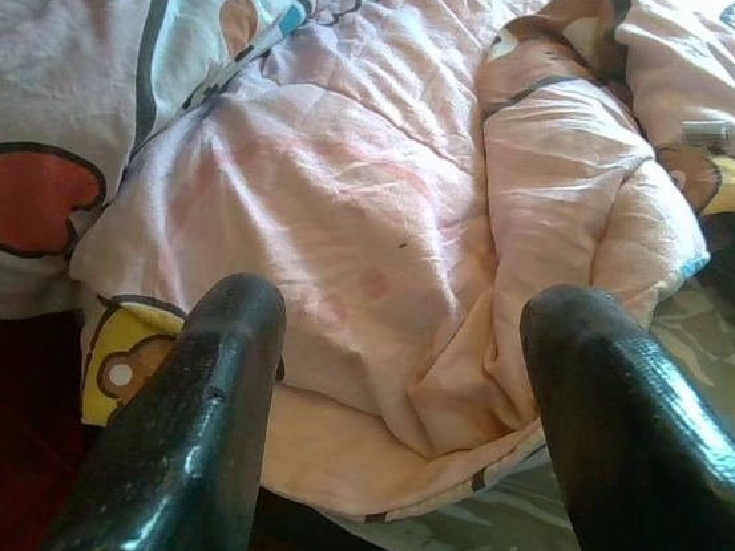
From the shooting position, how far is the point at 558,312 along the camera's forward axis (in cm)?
9.0

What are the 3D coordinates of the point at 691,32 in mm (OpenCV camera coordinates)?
(203, -153, 337)

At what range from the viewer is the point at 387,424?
10.08 inches

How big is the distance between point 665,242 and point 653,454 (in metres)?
0.183

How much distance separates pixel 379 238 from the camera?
0.881 feet

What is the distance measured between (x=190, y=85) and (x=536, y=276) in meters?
0.201

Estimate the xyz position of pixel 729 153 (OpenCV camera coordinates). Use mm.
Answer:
(192, -65, 285)

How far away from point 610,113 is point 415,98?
4.59 inches

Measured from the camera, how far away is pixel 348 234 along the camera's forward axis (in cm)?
27.0

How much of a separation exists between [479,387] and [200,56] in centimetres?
22.2

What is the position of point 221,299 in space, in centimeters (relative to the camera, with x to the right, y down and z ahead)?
(-2.5, 0.4, 9.1)

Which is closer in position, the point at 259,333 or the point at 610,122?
the point at 259,333

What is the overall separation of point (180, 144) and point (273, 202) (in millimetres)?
58

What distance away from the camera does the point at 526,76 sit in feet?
1.160

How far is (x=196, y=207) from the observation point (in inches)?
10.61

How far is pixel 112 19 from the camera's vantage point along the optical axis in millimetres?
253

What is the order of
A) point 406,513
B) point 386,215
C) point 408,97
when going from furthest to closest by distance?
point 408,97 > point 386,215 > point 406,513

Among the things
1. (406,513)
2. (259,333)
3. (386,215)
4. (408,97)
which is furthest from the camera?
(408,97)

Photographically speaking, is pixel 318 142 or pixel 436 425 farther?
pixel 318 142

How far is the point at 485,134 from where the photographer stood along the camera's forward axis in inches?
12.89

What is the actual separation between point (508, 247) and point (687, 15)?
0.776 ft

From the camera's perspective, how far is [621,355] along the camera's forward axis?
7.1 cm
